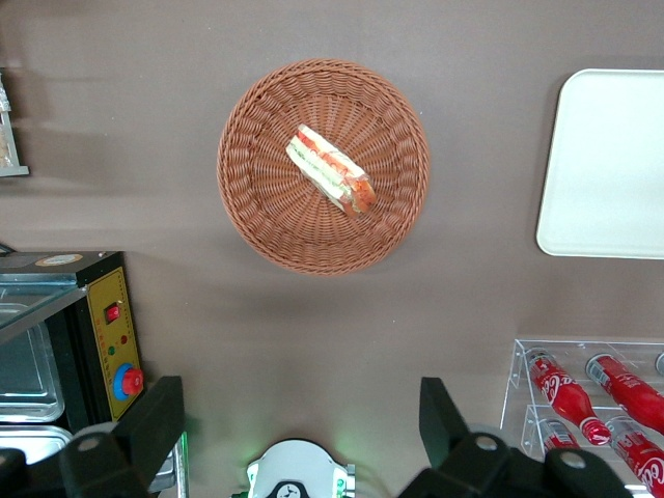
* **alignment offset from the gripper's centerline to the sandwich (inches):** right by 0.3 / up by 3.9
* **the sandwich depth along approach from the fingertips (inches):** 14.1
